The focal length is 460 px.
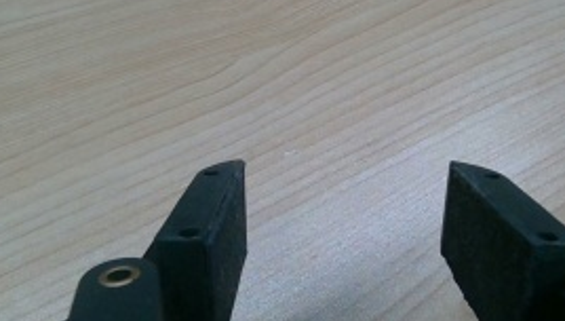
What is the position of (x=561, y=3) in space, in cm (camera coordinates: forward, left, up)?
(20.8, -13.0, 7.3)

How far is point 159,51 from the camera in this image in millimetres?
203

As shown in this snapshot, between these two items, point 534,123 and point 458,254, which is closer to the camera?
point 458,254

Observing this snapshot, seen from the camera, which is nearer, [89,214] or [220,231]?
[220,231]

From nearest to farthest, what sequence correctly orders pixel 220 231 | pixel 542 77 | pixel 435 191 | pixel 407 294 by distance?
pixel 220 231
pixel 407 294
pixel 435 191
pixel 542 77

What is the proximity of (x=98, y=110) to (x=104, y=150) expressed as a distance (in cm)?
2.2

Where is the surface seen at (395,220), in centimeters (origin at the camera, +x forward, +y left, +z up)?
(14.3, -3.6, -1.9)

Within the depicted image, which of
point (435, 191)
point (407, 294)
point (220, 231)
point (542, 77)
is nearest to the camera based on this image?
point (220, 231)

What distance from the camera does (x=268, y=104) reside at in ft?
0.585

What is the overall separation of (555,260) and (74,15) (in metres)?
0.227

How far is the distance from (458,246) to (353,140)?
76mm

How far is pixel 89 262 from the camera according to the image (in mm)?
140

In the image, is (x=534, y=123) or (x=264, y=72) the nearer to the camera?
(x=534, y=123)

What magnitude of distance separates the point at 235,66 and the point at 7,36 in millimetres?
110

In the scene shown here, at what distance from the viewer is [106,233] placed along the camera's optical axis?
147 mm

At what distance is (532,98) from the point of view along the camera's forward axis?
0.172m

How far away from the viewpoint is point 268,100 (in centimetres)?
18.0

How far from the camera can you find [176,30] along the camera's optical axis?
211 millimetres

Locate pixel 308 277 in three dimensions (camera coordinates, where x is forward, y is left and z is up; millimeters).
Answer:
(133, -8, -34)

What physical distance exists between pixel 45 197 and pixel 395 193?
0.117m

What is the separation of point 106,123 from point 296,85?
74 mm

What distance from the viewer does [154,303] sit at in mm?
61

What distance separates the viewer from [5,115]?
0.601 feet
